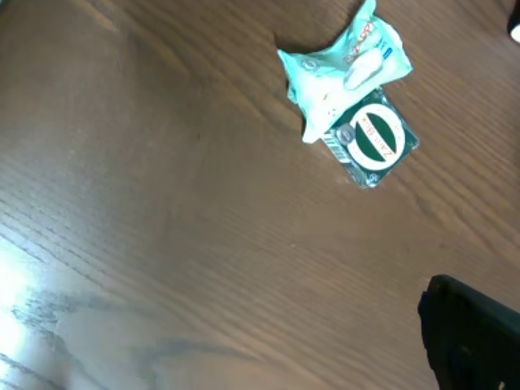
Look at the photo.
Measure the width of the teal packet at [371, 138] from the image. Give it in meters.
about 0.067m
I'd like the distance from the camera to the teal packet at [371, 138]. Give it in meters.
about 0.375m
